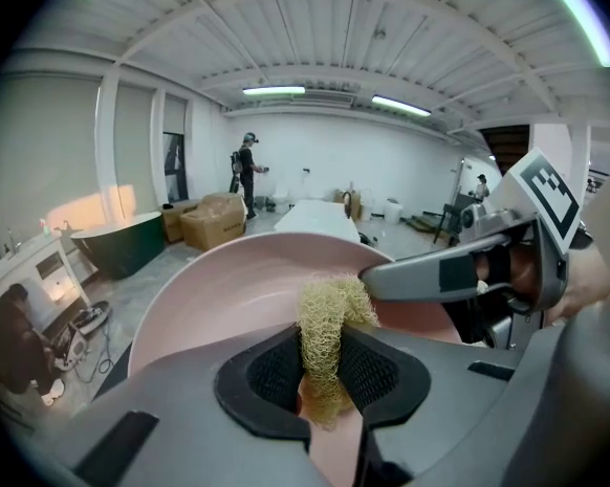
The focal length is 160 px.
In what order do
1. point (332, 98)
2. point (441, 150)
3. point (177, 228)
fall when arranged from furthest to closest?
point (441, 150)
point (332, 98)
point (177, 228)

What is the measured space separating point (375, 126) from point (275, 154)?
2695mm

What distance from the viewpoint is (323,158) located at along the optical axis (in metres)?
3.785

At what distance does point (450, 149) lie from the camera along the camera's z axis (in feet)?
10.112

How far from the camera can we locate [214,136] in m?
3.204

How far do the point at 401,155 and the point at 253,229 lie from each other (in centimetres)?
411.5

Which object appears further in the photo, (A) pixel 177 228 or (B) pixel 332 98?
(B) pixel 332 98

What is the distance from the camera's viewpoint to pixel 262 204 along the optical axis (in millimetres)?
4026

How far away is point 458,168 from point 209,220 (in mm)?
6193

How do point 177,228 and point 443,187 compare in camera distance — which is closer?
point 177,228

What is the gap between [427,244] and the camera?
272.5 centimetres

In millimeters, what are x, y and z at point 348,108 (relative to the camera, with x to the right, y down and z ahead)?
(939, -3106, 2902)

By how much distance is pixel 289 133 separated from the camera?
11.765 ft

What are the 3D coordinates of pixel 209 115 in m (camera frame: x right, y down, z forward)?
(-2.275, -2.950, 2.829)

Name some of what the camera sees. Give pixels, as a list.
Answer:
- scrubber (330, 317)

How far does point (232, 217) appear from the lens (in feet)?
7.336

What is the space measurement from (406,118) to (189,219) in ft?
16.994

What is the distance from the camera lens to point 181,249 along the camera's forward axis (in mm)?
1987
